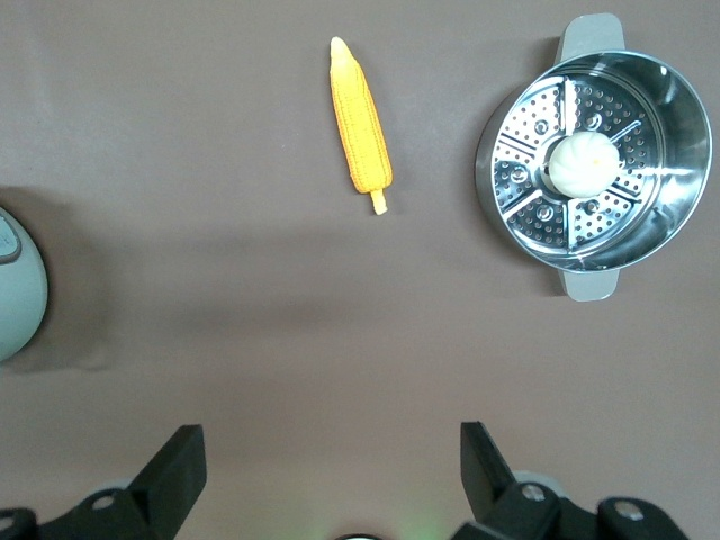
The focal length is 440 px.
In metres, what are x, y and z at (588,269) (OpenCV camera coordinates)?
(0.265, -0.003, 0.507)

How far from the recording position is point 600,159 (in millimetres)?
494

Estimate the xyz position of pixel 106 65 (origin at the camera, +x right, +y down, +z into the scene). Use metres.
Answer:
(-0.315, -0.253, 0.529)

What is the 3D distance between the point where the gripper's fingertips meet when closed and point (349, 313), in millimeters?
431

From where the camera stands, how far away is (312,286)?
0.588m

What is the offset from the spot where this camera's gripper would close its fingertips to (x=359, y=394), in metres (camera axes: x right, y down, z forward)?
(0.006, 0.115, 0.457)

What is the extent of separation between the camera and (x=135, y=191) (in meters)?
0.564

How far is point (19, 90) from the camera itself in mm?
538

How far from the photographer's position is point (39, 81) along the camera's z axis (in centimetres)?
53.5

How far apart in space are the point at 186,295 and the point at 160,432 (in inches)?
8.65

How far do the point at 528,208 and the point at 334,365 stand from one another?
0.334 metres

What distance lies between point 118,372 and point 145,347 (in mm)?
60

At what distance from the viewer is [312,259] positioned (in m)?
0.579

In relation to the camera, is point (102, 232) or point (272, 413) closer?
point (102, 232)

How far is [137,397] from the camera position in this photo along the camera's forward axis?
0.629 meters

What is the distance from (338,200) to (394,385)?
10.60 inches

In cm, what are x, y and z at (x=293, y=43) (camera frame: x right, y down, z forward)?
(-8.4, -27.5, 52.1)

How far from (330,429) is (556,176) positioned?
1.507 ft

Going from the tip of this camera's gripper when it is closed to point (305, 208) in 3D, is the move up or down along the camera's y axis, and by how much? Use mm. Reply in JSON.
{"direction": "up", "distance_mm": 141}

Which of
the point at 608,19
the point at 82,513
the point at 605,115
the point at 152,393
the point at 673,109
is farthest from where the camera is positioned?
the point at 152,393

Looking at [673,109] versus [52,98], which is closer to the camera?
[673,109]

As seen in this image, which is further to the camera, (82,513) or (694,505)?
(694,505)

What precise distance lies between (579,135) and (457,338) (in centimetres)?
29.5

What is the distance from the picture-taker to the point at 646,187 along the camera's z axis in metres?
0.544

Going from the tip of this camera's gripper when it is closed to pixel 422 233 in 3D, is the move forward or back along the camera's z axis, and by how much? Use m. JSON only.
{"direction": "forward", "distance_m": 0.405}

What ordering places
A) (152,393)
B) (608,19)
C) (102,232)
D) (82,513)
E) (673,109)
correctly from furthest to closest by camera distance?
(152,393) → (102,232) → (673,109) → (608,19) → (82,513)

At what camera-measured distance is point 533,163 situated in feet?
1.790
